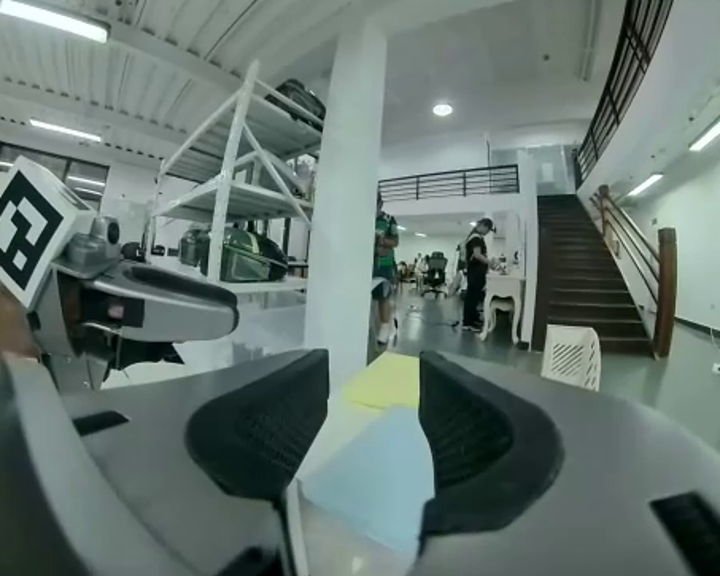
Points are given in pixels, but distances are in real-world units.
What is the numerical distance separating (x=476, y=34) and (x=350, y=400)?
20.802 feet

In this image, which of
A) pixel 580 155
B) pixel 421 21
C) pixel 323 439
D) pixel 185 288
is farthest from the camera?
pixel 580 155

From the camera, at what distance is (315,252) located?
114.0 centimetres

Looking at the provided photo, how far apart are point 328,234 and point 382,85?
99.3 centimetres

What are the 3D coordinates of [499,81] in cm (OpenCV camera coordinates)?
(364.8, -513.0, 416.0)

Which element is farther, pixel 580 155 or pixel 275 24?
pixel 580 155

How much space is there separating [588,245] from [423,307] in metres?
3.184

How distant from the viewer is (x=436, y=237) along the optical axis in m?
7.458

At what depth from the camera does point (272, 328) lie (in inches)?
46.32

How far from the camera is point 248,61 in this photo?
1.510 metres

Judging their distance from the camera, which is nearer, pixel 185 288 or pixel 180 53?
pixel 185 288

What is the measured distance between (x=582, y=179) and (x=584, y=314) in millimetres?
4153

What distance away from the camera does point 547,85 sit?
3865 millimetres

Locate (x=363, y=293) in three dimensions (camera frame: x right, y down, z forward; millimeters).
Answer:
(16, 29, 1231)

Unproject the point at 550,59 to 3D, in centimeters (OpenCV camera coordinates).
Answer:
(446.0, -498.9, 297.1)

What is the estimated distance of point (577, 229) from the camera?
339.1 cm

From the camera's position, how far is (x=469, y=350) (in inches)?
95.99

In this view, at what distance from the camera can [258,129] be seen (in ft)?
3.684

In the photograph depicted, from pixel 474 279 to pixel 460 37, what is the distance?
503.1 centimetres

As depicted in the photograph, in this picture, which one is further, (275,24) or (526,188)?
(526,188)

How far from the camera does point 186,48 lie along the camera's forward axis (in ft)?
3.987

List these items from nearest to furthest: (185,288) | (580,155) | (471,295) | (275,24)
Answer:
(185,288)
(275,24)
(471,295)
(580,155)

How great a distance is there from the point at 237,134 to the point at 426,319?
3550 mm
